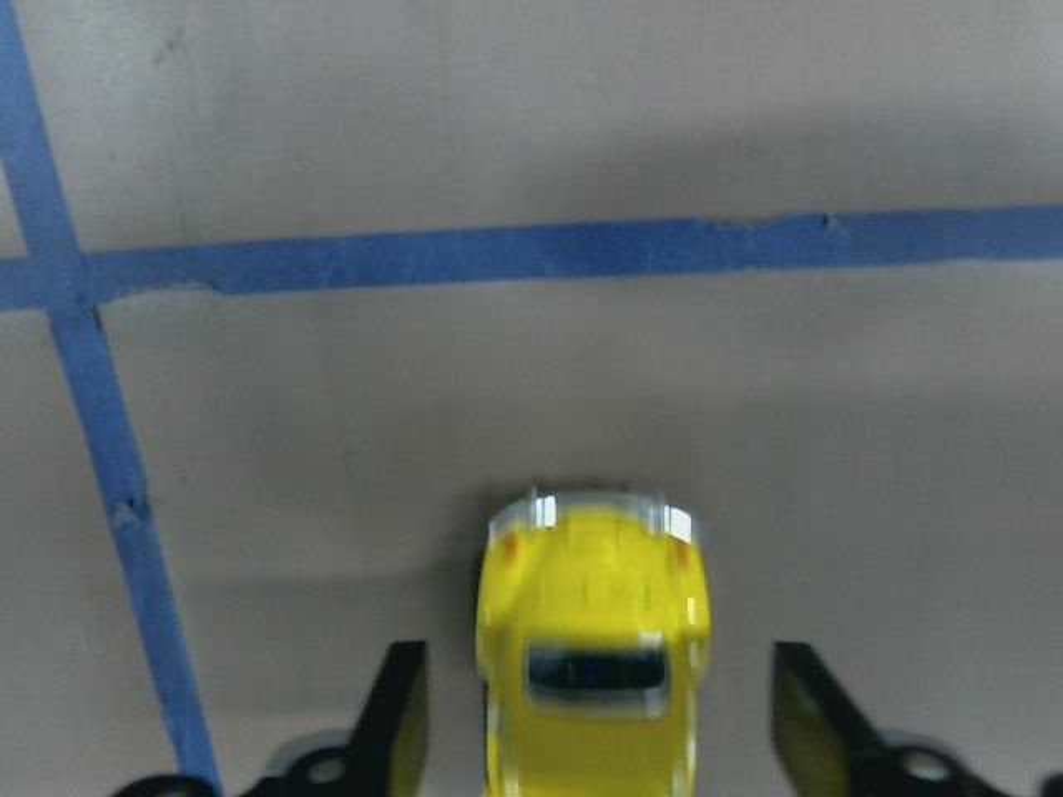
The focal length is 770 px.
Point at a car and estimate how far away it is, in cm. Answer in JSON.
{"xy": [592, 598], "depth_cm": 13.9}
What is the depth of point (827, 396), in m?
0.152
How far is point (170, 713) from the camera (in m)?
0.186
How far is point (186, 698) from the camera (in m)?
0.184
